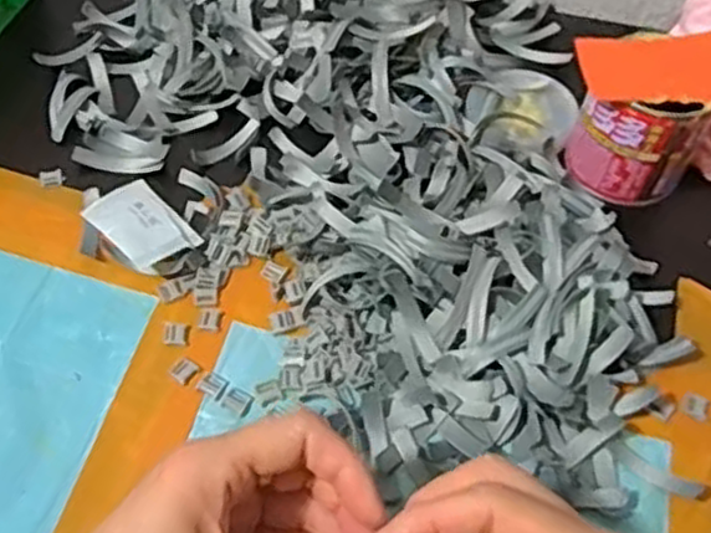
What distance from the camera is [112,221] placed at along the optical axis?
46.1 centimetres

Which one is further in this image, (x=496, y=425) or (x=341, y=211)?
(x=341, y=211)

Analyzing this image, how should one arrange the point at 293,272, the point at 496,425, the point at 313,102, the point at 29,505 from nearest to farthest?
the point at 29,505
the point at 496,425
the point at 293,272
the point at 313,102

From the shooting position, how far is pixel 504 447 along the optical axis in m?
0.41

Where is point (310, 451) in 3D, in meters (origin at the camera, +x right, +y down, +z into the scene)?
(-0.017, 0.068, 0.310)

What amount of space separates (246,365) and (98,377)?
0.08 meters

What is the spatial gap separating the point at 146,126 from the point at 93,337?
15.4 cm

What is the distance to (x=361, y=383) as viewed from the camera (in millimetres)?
424

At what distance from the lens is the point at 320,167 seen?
0.51 metres

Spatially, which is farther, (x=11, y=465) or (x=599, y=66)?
(x=599, y=66)

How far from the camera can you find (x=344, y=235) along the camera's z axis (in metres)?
0.46

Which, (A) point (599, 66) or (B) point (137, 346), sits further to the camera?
(A) point (599, 66)

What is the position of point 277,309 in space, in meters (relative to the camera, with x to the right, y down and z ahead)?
(-0.042, 0.023, 0.450)

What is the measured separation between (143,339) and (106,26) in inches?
9.98

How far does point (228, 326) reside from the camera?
1.456 ft

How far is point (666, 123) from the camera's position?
0.47 m

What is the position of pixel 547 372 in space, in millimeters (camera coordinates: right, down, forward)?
(91, 51, 426)

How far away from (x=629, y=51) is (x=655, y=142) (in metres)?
0.05

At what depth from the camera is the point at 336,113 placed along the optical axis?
51.4 centimetres

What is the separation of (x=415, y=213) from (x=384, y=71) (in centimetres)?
11.3

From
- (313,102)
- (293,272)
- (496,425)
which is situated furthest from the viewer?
(313,102)

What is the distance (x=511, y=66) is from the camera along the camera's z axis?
1.842 feet

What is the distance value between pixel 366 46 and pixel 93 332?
0.814 feet
